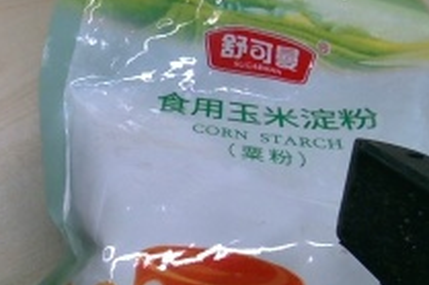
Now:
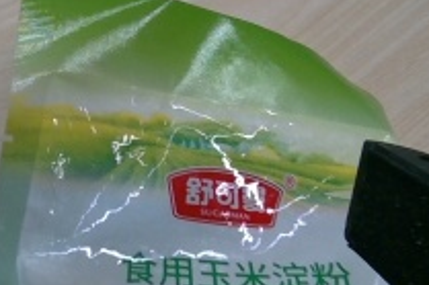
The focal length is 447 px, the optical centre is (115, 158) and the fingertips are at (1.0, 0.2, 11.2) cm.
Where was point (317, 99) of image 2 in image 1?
out of view
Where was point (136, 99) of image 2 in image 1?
out of view
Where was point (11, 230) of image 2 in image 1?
[62, 59]
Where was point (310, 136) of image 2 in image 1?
[346, 9]
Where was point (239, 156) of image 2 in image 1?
[273, 20]
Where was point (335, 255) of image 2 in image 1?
[364, 103]
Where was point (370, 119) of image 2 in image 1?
[410, 2]
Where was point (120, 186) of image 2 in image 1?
[161, 35]
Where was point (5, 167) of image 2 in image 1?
[60, 1]
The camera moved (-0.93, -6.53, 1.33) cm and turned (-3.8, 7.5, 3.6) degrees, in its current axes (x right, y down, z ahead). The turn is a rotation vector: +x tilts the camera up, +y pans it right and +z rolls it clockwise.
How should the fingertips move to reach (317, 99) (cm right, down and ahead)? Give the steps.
In image 1: out of view, so can't triangulate
Depth by eye ≈ 16.5 cm
Right of the camera = (x - centre x) × depth / focal length = (317 - 115) × 16.5 / 447 = 7.5 cm
Down from the camera = (y - centre y) × depth / focal length = (99 - 158) × 16.5 / 447 = -2.2 cm
From the fingertips = (right, down, depth) - fingertips = (7.5, -2.2, 16.5) - (1.0, 0.2, 11.2) = (6.5, -2.4, 5.3) cm
Would closing now pinch that exact spot? no
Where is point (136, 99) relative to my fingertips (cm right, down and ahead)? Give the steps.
In image 1: out of view, so can't triangulate
Depth by eye ≈ 14.7 cm
Right of the camera = (x - centre x) × depth / focal length = (136 - 115) × 14.7 / 447 = 0.7 cm
Down from the camera = (y - centre y) × depth / focal length = (99 - 158) × 14.7 / 447 = -1.9 cm
From the fingertips = (right, down, depth) - fingertips = (0.7, -1.9, 14.7) - (1.0, 0.2, 11.2) = (-0.3, -2.1, 3.5) cm
Would closing now pinch that exact spot? no
